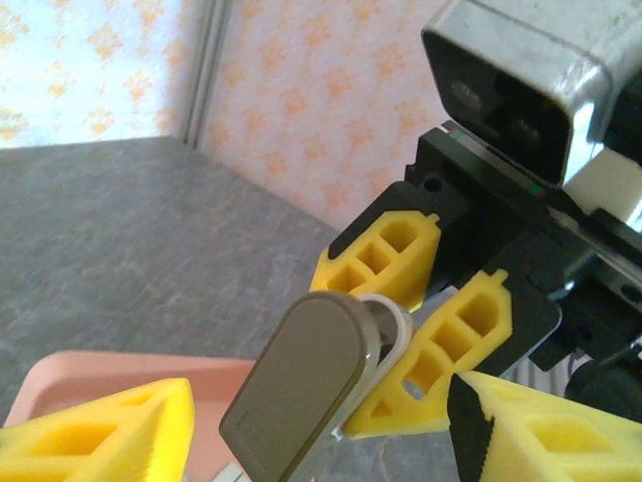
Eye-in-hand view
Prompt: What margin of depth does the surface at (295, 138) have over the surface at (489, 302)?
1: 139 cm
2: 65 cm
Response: 2

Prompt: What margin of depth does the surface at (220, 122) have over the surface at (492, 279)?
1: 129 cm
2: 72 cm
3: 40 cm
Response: 2

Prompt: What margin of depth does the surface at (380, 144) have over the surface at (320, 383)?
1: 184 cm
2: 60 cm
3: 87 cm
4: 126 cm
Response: 2

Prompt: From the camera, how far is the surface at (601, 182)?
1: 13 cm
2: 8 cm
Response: 1

